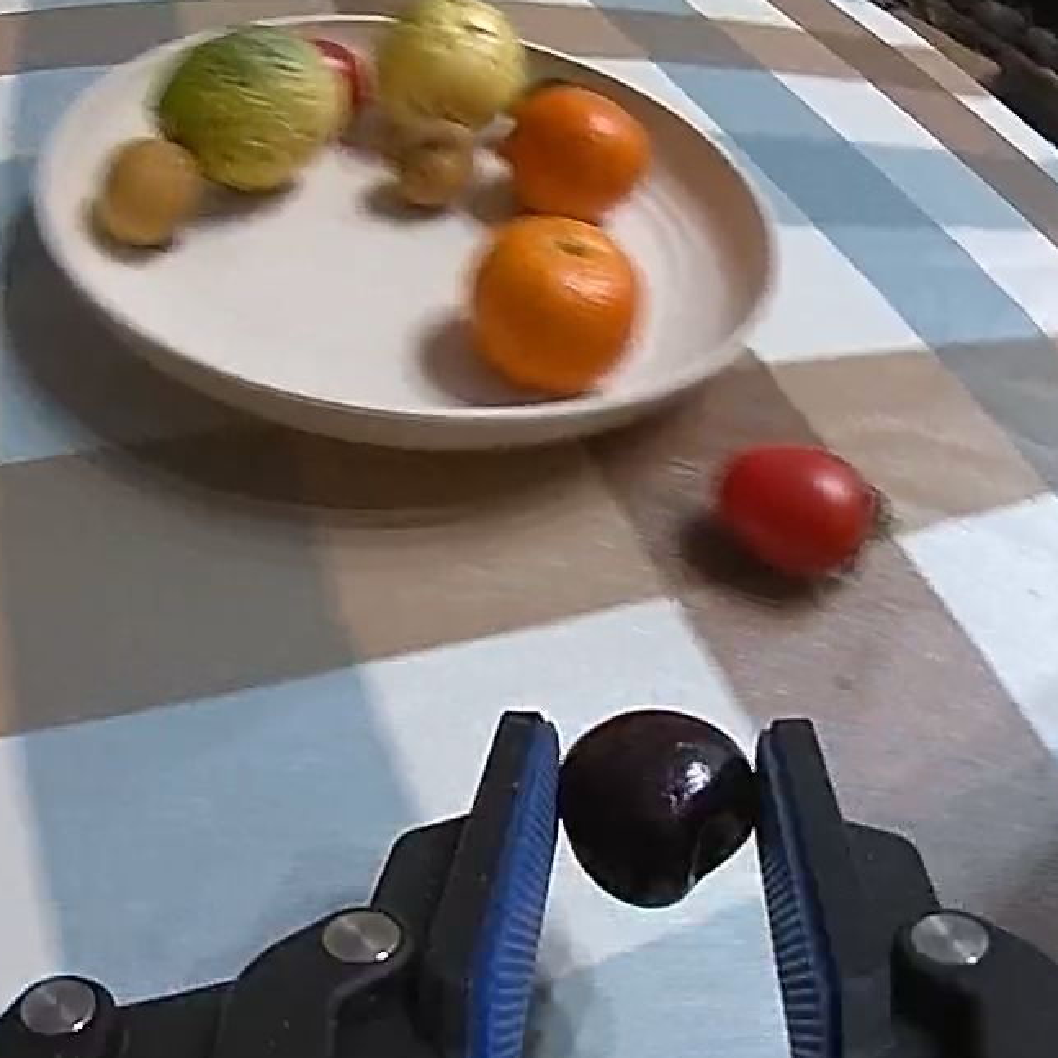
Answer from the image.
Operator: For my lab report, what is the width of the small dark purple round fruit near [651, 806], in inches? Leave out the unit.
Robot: 1.0
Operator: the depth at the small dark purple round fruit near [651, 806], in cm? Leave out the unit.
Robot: 11.7
